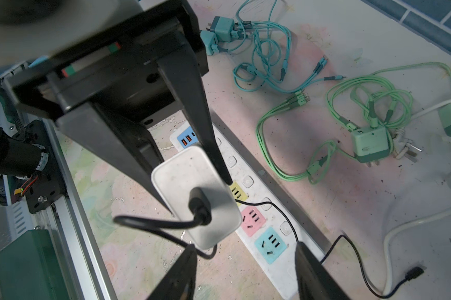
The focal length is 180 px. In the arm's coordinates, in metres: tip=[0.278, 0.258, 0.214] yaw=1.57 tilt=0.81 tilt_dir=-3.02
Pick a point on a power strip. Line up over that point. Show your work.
Power strip: pixel (270, 242)
Where the gripper would land: (255, 230)
Offset right in the picture ≈ 0.020 m
Offset up in the picture ≈ -0.015 m
Picture right, in the arm's axes = (cos(yaw), sin(yaw)) = (cos(1.57), sin(1.57)) = (0.001, 1.000)
Picture up, in the arm's axes = (-sin(yaw), cos(yaw)) = (-1.000, 0.001)
Move = offset right × picture right + offset up × picture up = 0.020 × (0.001, 1.000) + (-0.015) × (-1.000, 0.001) = (0.015, 0.020) m
Target = tip + move = (0.278, 0.258) + (0.015, 0.020) = (0.293, 0.278) m
Length of the move = √(0.015² + 0.020²) = 0.025 m
Already lined up (within 0.02 m)? 0.025 ≥ 0.02, so no
